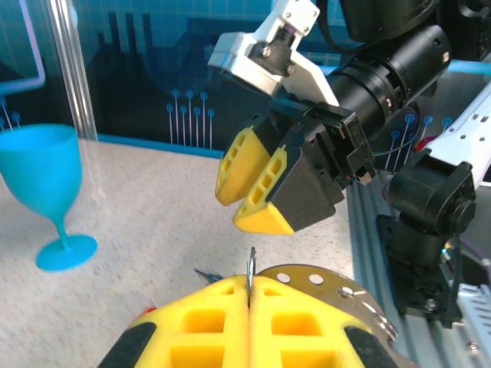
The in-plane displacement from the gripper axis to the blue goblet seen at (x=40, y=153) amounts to 21.5 cm to the left and 3.7 cm down.
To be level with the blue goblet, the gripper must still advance 21.2 cm.
